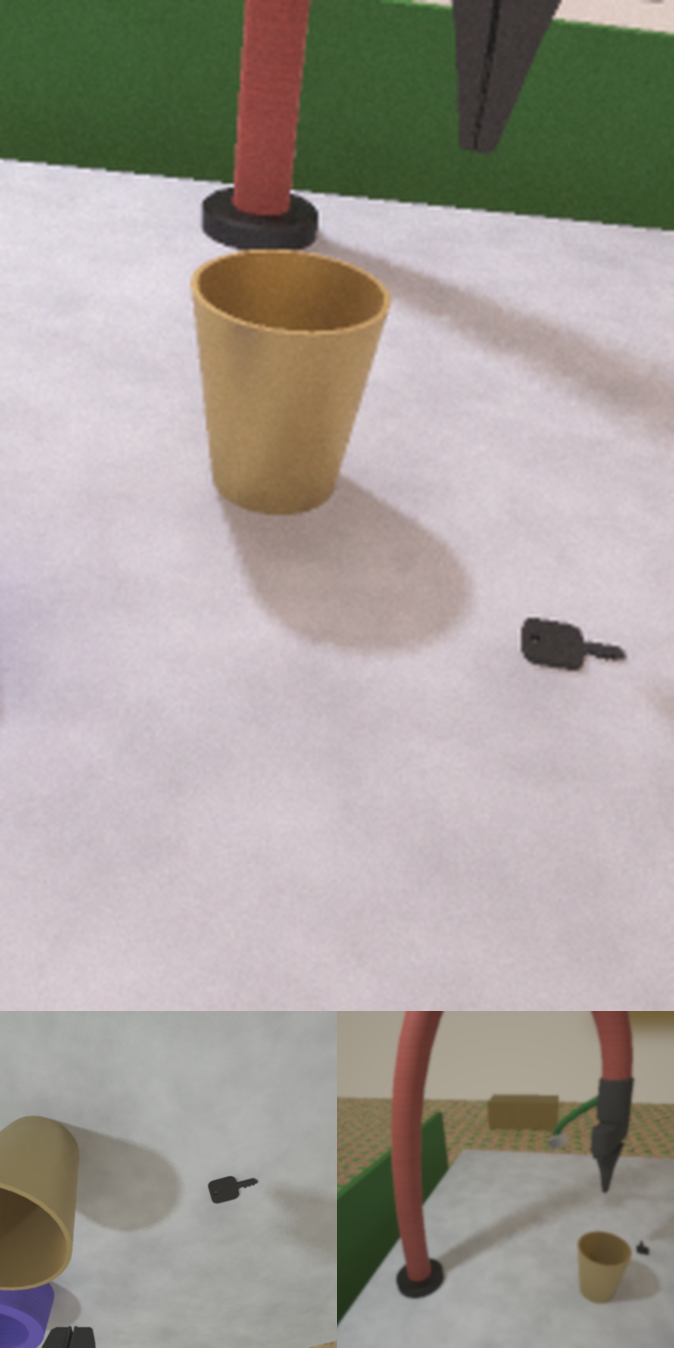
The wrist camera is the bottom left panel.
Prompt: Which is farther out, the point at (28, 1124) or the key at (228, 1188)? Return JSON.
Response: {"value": "key at (228, 1188)"}

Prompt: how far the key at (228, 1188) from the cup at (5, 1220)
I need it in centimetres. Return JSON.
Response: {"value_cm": 18.8}

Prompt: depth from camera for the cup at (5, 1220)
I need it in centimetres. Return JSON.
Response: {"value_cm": 22.8}

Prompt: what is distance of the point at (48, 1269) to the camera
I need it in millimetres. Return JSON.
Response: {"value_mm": 198}

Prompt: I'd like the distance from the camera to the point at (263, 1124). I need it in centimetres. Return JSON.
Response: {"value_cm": 25.5}

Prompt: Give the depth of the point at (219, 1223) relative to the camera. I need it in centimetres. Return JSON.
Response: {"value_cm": 31.7}

